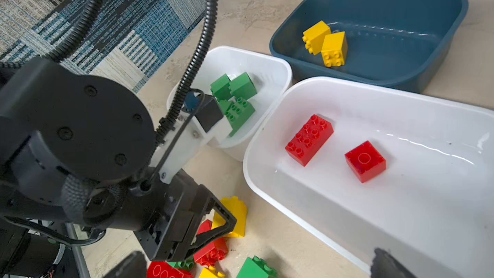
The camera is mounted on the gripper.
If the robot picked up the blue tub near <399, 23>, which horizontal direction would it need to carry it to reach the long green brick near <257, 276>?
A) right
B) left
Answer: B
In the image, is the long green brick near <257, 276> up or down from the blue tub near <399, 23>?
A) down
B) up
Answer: A
